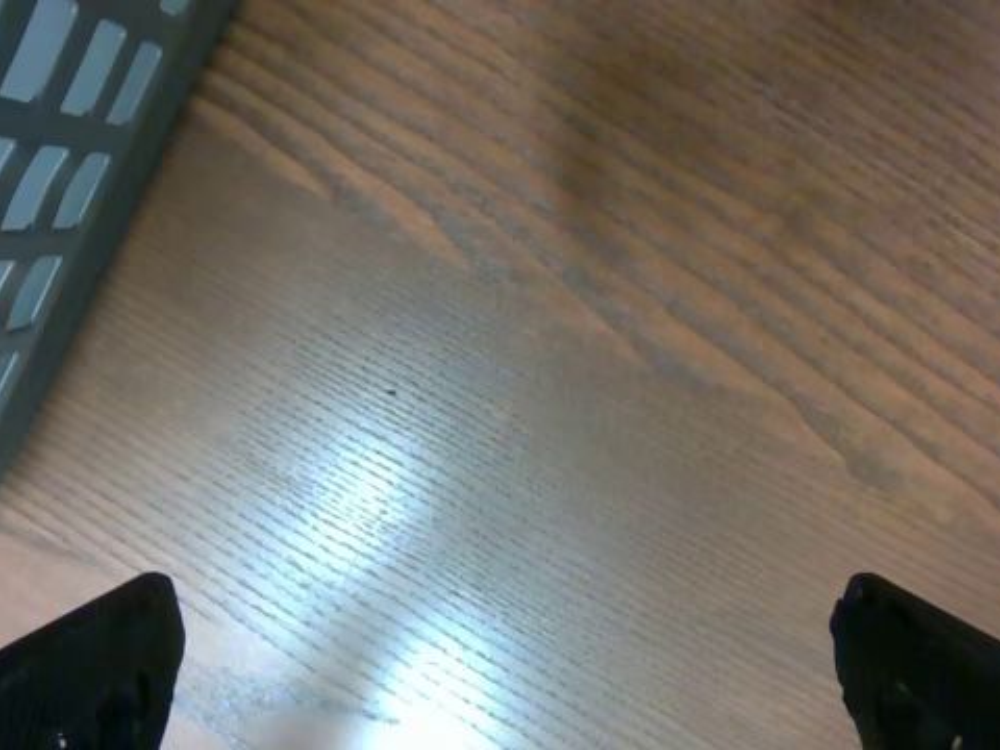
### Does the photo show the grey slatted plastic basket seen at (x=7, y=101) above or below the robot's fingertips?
above

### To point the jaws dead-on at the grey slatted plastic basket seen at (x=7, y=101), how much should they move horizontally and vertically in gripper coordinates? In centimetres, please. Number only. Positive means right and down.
[-11.3, -6.1]

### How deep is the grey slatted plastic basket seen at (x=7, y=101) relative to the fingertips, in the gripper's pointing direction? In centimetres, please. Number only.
9.5

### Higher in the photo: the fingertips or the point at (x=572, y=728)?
the fingertips

